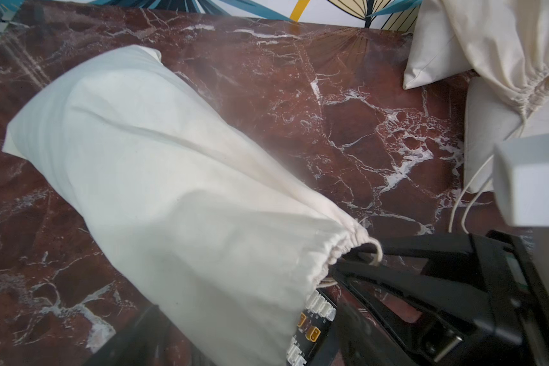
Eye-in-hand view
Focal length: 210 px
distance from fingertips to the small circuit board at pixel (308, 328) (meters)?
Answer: 0.127
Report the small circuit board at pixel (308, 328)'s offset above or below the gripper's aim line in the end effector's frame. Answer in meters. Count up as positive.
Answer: -0.099
